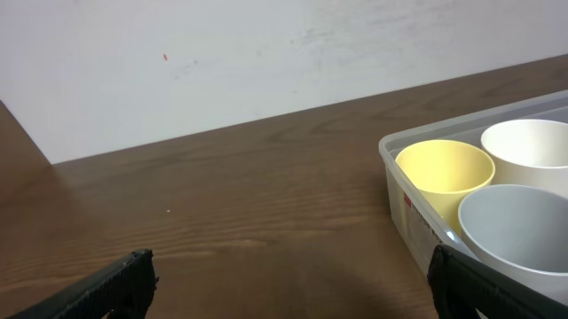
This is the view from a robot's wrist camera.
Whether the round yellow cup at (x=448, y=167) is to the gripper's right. Yes.
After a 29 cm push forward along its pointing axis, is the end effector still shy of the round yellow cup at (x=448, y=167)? No.
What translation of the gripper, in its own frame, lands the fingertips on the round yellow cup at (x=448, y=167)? 15.5 cm to the right; 5.5 cm down; 17.3 cm forward.
